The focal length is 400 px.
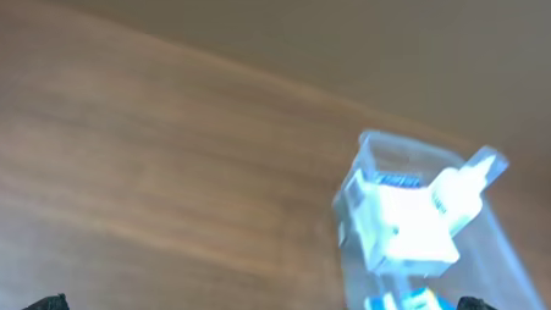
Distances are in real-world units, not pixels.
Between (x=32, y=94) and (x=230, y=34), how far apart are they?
30.6 centimetres

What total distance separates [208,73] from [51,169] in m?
0.287

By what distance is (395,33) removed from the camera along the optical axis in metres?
0.623

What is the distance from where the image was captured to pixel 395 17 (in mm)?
607

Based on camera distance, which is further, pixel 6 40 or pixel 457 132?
pixel 457 132

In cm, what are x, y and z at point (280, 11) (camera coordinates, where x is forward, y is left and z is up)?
(61.3, -0.7, 21.7)

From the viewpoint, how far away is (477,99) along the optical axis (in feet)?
2.240

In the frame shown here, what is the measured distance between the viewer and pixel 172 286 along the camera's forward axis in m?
0.338

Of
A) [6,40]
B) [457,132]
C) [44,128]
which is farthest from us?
[457,132]

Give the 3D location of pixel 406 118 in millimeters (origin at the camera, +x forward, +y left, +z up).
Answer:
(709, -229, 63)

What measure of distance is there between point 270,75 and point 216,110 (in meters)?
0.157

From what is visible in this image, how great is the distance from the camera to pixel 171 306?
0.324 m

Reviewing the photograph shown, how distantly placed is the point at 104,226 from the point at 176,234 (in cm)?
6.7

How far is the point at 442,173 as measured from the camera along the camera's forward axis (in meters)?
0.428

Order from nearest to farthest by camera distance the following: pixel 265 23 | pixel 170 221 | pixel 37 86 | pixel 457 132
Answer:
pixel 170 221, pixel 37 86, pixel 265 23, pixel 457 132

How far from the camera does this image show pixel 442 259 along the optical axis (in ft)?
1.222

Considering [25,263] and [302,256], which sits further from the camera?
[302,256]

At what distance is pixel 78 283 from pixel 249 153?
25.4cm

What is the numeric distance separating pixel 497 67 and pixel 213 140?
0.473 metres

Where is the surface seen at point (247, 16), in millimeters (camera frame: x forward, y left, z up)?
(621, 44, 213)

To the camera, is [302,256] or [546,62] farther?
[546,62]

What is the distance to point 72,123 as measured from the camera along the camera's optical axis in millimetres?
442

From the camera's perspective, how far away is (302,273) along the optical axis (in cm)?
39.3
